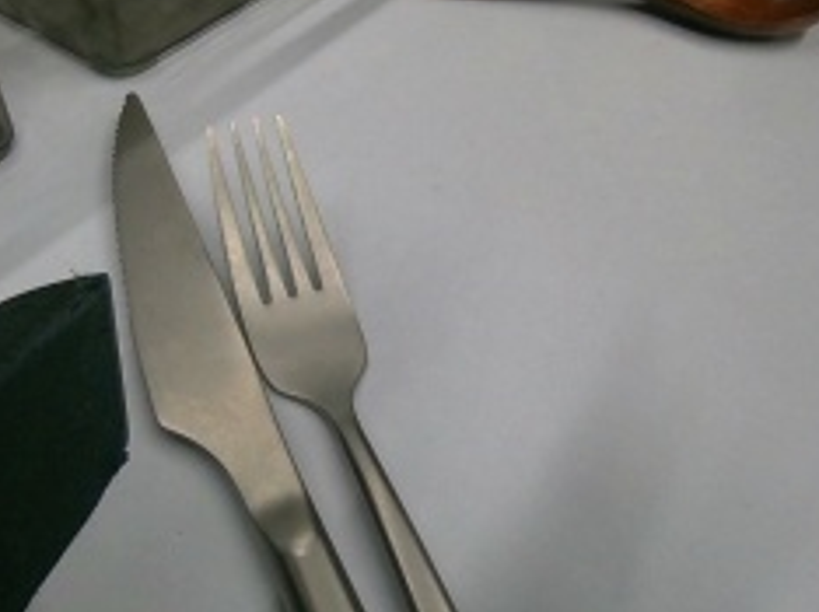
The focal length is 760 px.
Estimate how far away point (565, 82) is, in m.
0.24
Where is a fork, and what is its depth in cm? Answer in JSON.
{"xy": [295, 312], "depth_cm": 16.9}
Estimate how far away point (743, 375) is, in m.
0.17
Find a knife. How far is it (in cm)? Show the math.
Location: (208, 400)
Edges: (163, 422), (256, 381)
Size in pixels = √((256 - 163)² + (422 - 381)²) = 102 px
Physical size ≈ 1.9 cm
Distance from the camera = focal length × physical size / size in pixels = 760 × 1.9 / 102 = 14.2 cm
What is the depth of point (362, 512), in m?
0.14
